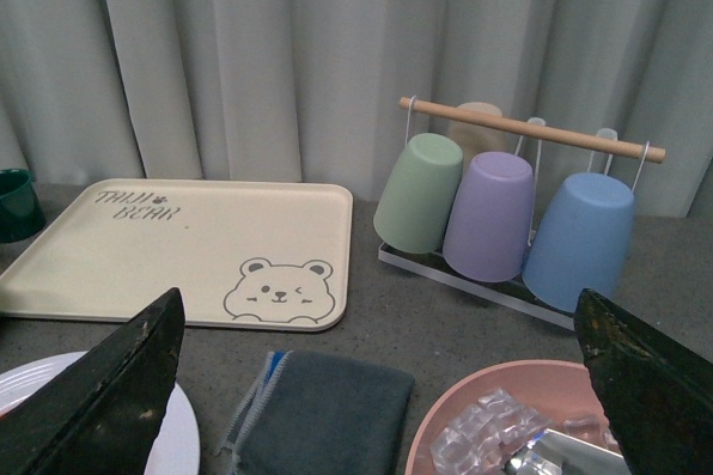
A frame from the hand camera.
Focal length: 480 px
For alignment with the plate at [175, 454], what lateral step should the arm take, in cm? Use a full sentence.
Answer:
The horizontal offset in the image from the tool tip to the plate at [175, 454] is 12.2 cm to the left.
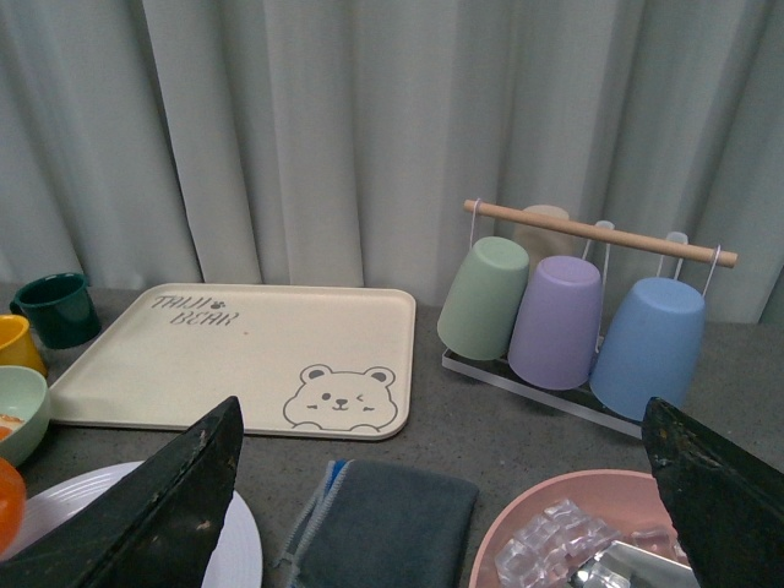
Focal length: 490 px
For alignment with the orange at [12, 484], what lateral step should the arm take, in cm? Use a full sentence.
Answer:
The horizontal offset in the image from the tool tip to the orange at [12, 484] is 28.6 cm to the left.
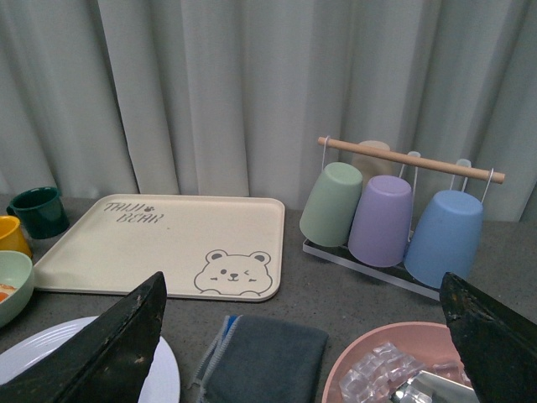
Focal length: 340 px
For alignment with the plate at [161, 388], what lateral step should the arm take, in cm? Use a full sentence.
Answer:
The horizontal offset in the image from the tool tip to the plate at [161, 388] is 12.0 cm to the left.
